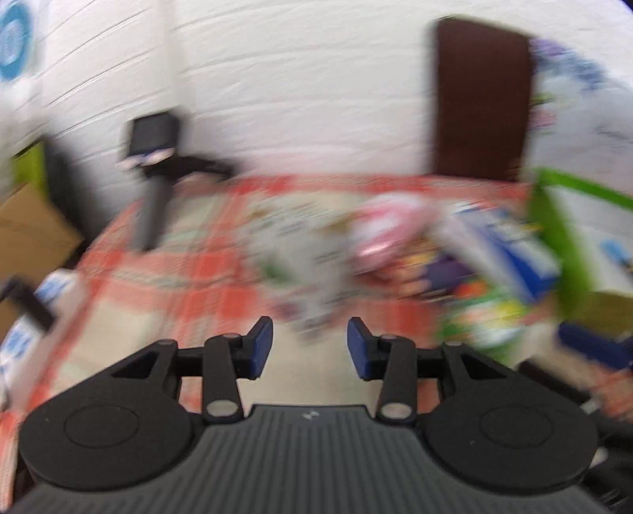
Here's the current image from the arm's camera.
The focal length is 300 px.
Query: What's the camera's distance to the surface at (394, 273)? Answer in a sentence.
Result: The surface at (394, 273) has a depth from the camera of 0.264 meters.
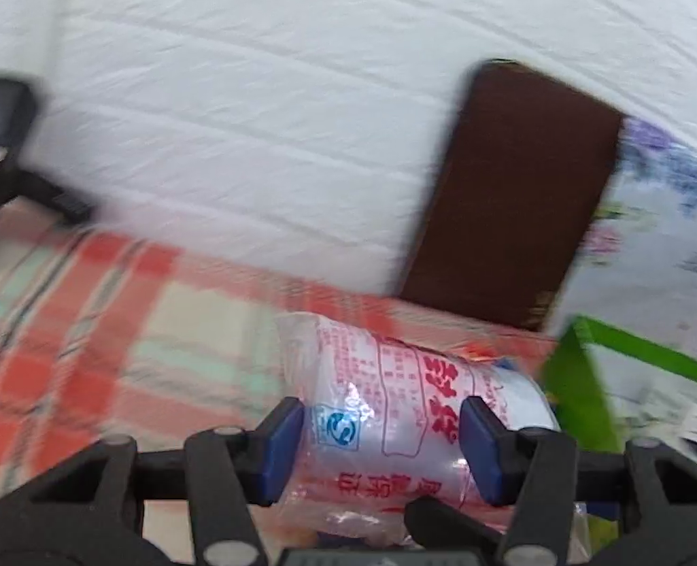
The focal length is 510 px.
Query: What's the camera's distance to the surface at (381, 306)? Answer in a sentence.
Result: The surface at (381, 306) has a depth from the camera of 0.478 meters.
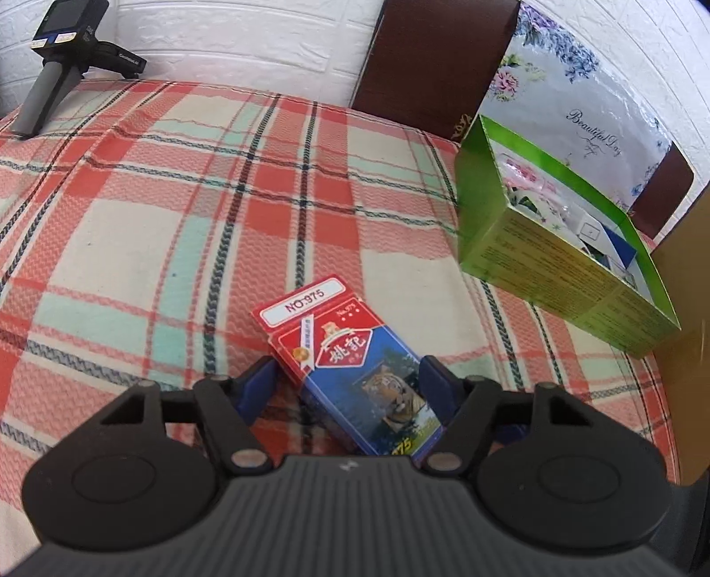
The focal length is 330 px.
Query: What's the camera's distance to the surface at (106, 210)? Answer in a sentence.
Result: The surface at (106, 210) has a depth from the camera of 0.182 meters.
